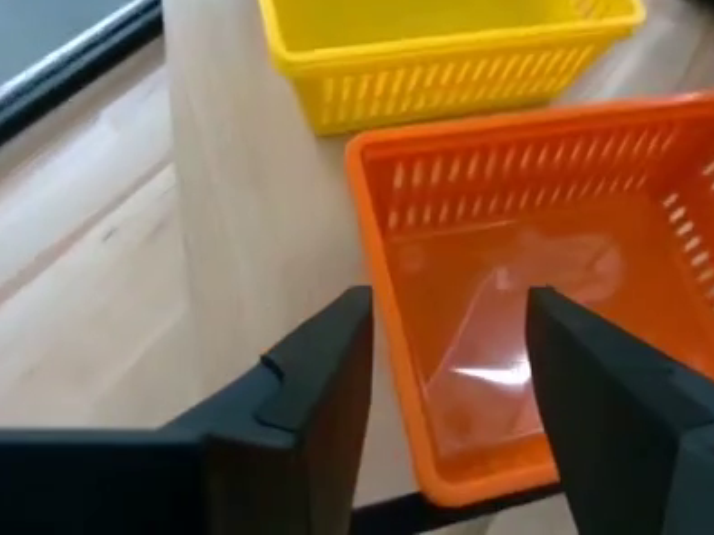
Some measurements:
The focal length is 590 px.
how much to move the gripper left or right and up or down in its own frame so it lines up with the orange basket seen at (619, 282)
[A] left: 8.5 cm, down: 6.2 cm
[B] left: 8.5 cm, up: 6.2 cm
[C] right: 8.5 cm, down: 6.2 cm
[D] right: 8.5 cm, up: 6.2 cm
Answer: [C]
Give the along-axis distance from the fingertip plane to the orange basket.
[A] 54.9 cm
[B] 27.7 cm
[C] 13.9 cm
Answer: [C]
